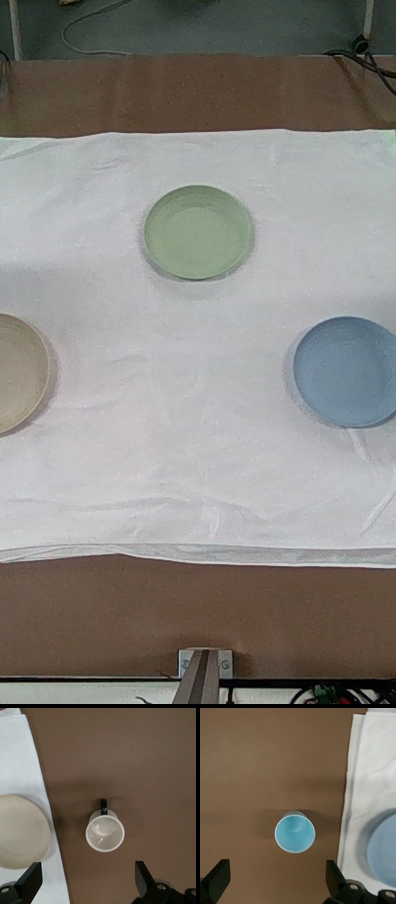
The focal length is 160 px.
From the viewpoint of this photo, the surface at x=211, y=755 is 34.3 centimetres away.
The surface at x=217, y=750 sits 34.2 centimetres from the camera.
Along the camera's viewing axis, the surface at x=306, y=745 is 35.1 centimetres out.
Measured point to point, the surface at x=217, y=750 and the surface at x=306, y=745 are 19.4 centimetres apart.
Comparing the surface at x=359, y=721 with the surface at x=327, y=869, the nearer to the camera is the surface at x=327, y=869.
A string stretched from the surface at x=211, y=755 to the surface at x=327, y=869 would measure 33.7 centimetres.
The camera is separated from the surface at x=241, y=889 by 40.2 centimetres.
